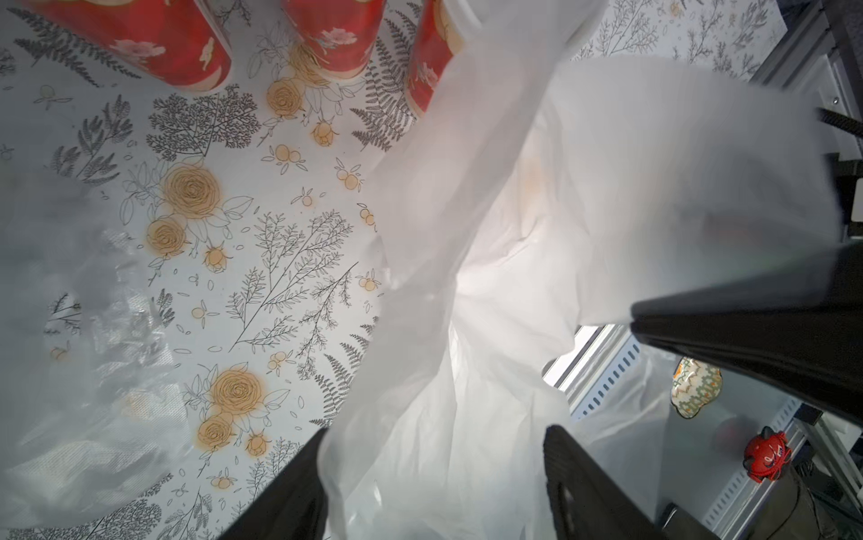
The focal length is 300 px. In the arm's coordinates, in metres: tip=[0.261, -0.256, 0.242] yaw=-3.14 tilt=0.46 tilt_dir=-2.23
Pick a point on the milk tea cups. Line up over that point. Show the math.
Milk tea cups: pixel (153, 37)
Going straight down, the gripper lands at: (372, 296)
Gap right in the picture ≈ -0.118 m
Gap up in the picture ≈ 0.156 m
Picture right, in the arm's axes = (cos(yaw), sin(yaw)) = (cos(-3.14), sin(-3.14)) = (-1.000, -0.002)
Picture up, in the arm's axes = (-sin(yaw), cos(yaw)) = (0.002, -1.000)
Move = gap right × picture right + gap up × picture up = -0.118 × (-1.000, -0.002) + 0.156 × (0.002, -1.000) = (0.118, -0.156) m
Goal = tip + move = (0.261, -0.256) + (0.118, -0.156) = (0.379, -0.412) m
Distance to move = √(0.118² + (-0.156)²) = 0.196 m
Lined up before moving (within 0.02 m)? 0.196 ≥ 0.02, so no
